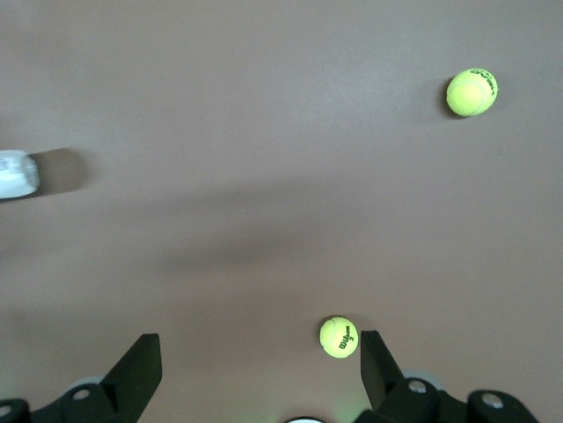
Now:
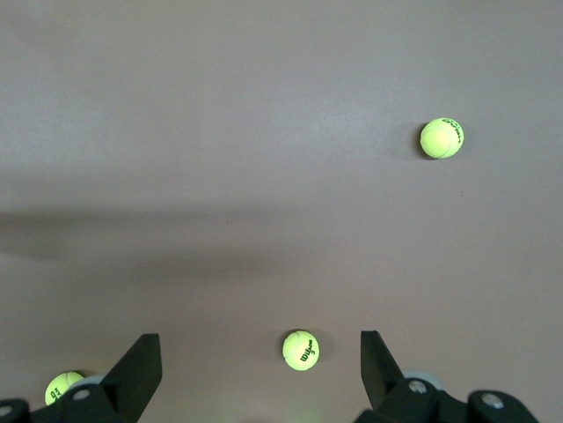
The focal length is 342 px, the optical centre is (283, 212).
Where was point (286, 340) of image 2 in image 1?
[322, 328]
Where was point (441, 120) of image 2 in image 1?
[469, 72]
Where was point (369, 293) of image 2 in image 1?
[405, 272]
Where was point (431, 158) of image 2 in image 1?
[461, 116]
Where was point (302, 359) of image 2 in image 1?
[340, 346]
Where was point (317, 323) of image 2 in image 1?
[353, 308]
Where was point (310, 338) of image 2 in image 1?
[348, 324]
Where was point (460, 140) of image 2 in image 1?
[494, 92]
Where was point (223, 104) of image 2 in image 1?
[226, 89]
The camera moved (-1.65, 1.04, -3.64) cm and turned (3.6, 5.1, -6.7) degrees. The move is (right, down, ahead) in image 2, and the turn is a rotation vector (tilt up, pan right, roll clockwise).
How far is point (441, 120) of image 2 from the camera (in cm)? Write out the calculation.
Same point in image 1: (469, 72)
Lens distortion: small
Corrected for the turn = (469, 72) rotated by (-3.6, -5.1, 6.7) degrees = (441, 121)
Shift in y = 121 - 120 = 1 px, too small to triangulate
Depth ≈ 56.1 cm
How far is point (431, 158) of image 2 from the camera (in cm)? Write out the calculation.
Same point in image 1: (461, 116)
Lens distortion: small
Corrected for the turn = (461, 116) rotated by (-3.6, -5.1, 6.7) degrees = (430, 161)
Shift in y = 161 - 158 = 3 px, too small to triangulate
Depth ≈ 60.5 cm
